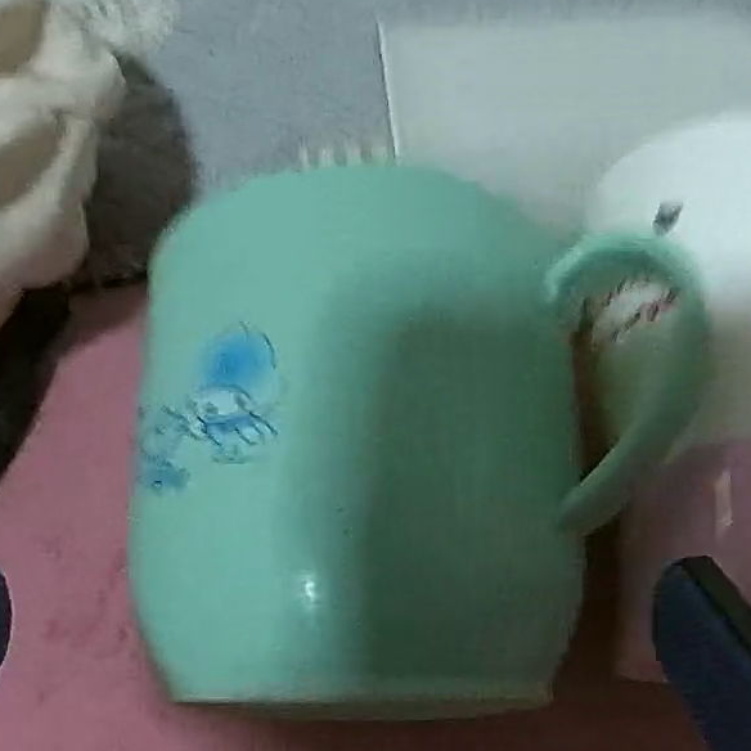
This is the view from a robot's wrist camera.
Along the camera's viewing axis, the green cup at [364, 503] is 115 mm out.
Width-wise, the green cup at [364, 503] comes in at 89 mm.
